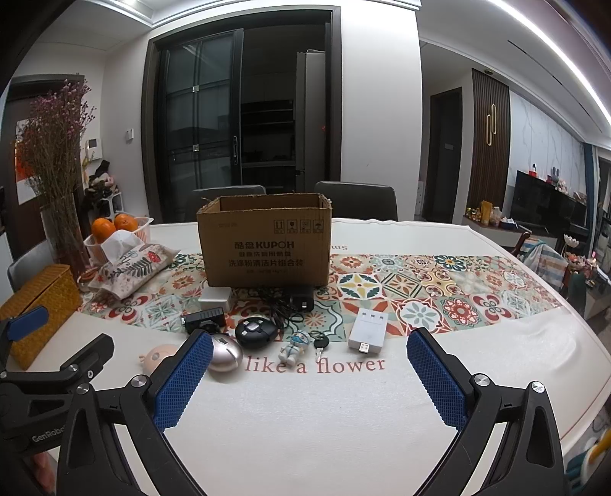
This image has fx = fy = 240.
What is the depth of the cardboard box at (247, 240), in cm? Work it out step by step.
Actual span ≈ 22.7 cm
Edges: (200, 241), (330, 239)
Apparent span = √((330 - 200)² + (241 - 239)²) = 130 px
Distance from the camera = focal length × actual span / apparent span = 240 × 22.7 / 130 = 41.9 cm
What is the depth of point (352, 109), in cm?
131.0
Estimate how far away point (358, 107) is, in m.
1.302
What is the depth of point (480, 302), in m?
0.380
